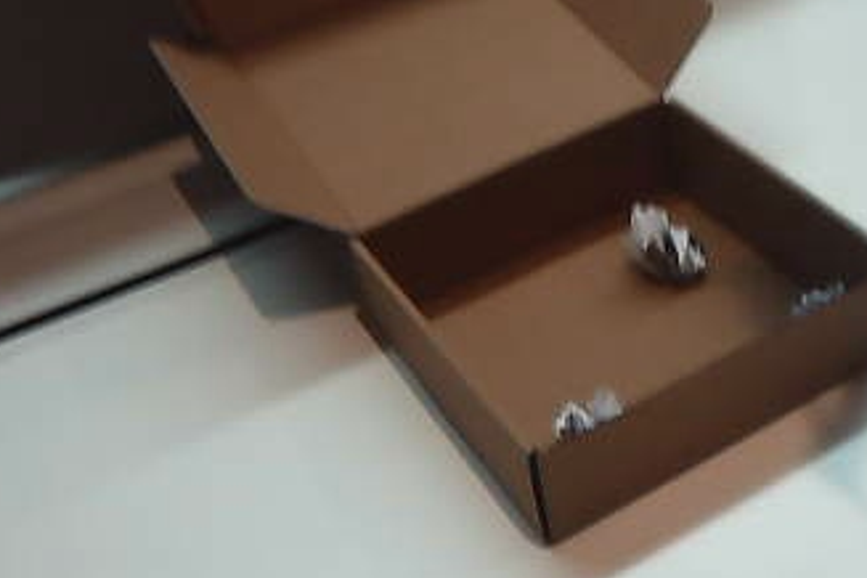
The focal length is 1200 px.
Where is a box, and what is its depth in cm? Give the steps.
Location: (430, 70)
Edge pixels: (358, 288), (699, 32)
Size in pixels = sqrt((699 - 358)**2 + (288 - 32)**2) = 426 px
Real size ~ 24.0 cm
Distance from the camera = focal length * real size / size in pixels = 1200 * 24.0 / 426 = 67.6 cm
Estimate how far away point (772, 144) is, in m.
0.736
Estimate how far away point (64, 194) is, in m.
0.781
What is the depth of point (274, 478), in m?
0.588
